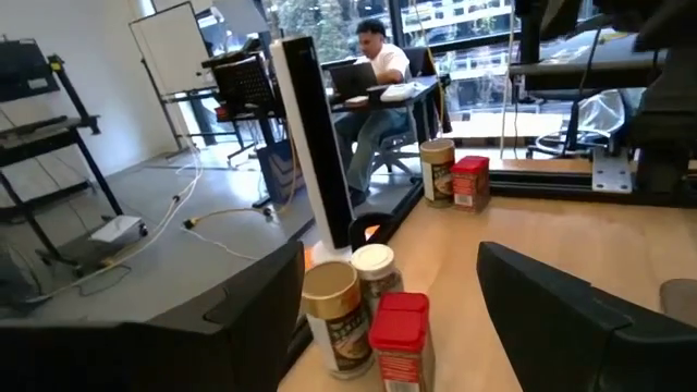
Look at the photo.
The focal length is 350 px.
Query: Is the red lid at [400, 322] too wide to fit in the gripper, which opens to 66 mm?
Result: No
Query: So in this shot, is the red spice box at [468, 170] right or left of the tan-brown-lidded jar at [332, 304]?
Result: Right
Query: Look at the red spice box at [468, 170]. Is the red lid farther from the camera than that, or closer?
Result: Closer
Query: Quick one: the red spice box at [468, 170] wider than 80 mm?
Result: No
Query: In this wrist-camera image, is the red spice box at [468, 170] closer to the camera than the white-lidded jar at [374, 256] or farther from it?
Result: Farther
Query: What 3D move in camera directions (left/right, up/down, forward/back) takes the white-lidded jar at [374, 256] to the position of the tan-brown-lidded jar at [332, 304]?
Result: Left 40 mm / down 36 mm / back 47 mm
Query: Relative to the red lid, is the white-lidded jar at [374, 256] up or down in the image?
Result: Up
